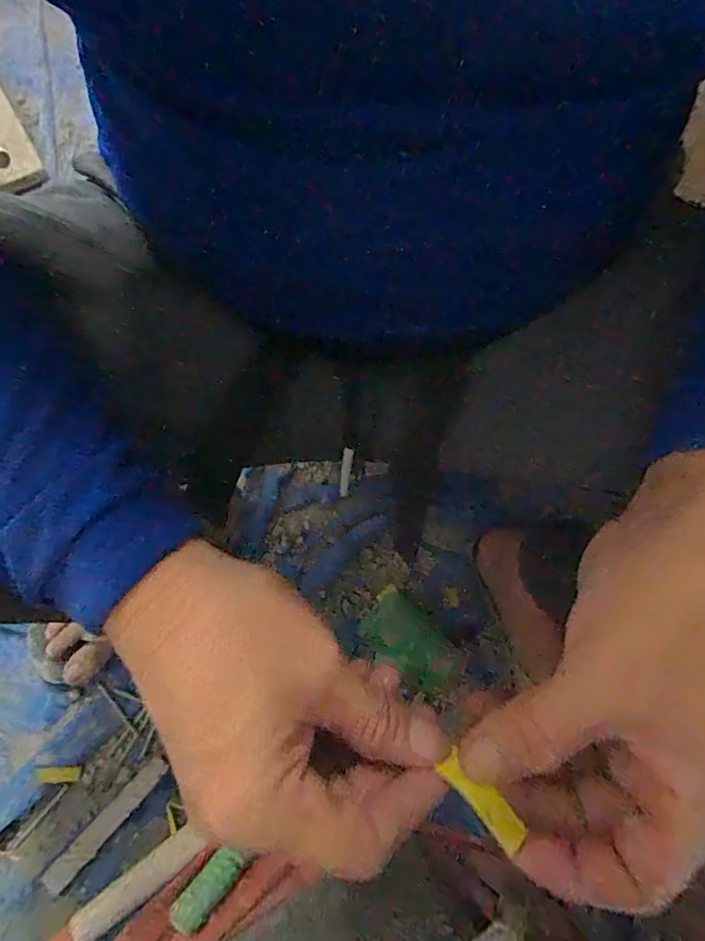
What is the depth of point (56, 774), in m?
0.559
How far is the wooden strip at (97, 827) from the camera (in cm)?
54.8
